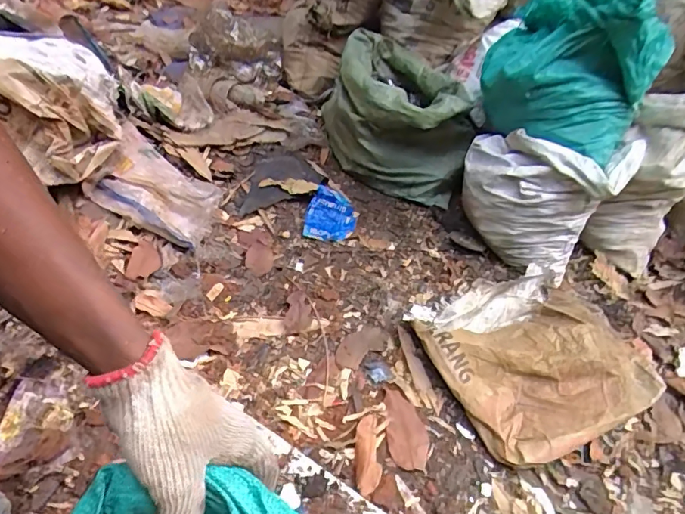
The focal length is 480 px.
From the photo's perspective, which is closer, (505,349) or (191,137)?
(505,349)

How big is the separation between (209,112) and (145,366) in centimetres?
116.7

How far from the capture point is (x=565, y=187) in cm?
98.1

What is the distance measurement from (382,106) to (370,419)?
28.32 inches

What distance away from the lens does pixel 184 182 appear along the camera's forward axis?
3.677 feet

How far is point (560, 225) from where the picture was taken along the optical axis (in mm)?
1047

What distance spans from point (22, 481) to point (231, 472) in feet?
1.790

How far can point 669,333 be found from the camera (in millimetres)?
1054

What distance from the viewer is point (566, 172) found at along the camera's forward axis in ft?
3.177

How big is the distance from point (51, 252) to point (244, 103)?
1168 mm

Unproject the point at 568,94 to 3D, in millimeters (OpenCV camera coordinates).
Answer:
(443, -320, 949)

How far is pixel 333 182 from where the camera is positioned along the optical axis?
1325 millimetres

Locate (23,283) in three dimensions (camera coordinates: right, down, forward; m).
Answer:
(-0.185, 0.016, 0.281)

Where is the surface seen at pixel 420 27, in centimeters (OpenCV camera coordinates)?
(21.6, -63.3, 133.6)

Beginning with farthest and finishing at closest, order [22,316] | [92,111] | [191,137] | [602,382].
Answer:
1. [191,137]
2. [92,111]
3. [602,382]
4. [22,316]

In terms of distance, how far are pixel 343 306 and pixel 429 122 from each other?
46.6 centimetres

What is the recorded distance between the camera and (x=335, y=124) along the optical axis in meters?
1.393

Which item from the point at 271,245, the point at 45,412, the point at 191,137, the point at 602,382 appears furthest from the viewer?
the point at 191,137

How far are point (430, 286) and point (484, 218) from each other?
20.0 centimetres

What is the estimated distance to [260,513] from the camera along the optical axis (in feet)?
1.057

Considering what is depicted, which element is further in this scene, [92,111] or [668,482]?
[92,111]

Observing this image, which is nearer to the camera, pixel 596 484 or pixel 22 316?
pixel 22 316

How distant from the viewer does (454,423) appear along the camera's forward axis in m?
0.874
